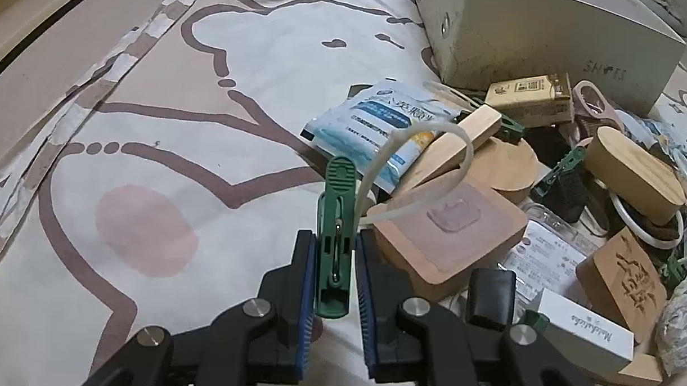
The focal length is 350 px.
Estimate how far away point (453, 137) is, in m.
0.21
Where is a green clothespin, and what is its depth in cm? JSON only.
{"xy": [336, 219], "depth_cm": 11.1}
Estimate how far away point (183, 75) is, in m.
0.26
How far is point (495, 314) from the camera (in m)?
0.13
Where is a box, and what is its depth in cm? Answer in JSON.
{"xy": [533, 33], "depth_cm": 25.7}
